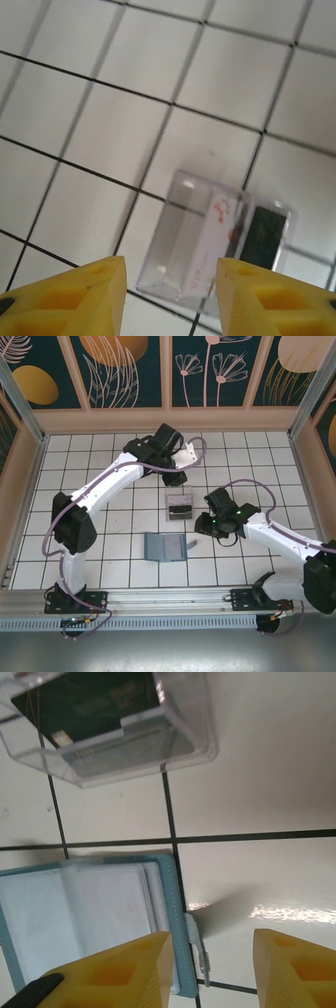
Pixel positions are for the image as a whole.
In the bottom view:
The approach-axis offset between the TCP and the card holder at x=88, y=909 is 3.5 inches.
With respect to the fingers, the card holder at x=88, y=909 is located on the left.
